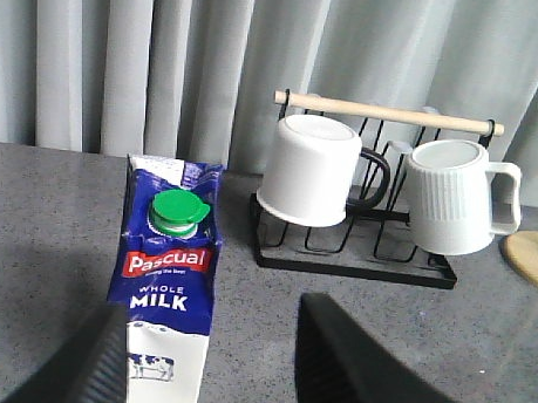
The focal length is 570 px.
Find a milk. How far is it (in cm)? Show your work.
Position in the image: (168, 309)
Opposite edges: (110, 290), (213, 303)
Apparent size = √((213 - 110)² + (303 - 290)²) = 104 px
Actual size ≈ 6.7 cm
Depth = focal length · actual size / apparent size = 570 · 6.7 / 104 = 36.7 cm
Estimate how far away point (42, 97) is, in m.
0.727
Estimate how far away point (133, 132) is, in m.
0.764
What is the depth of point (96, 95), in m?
0.755
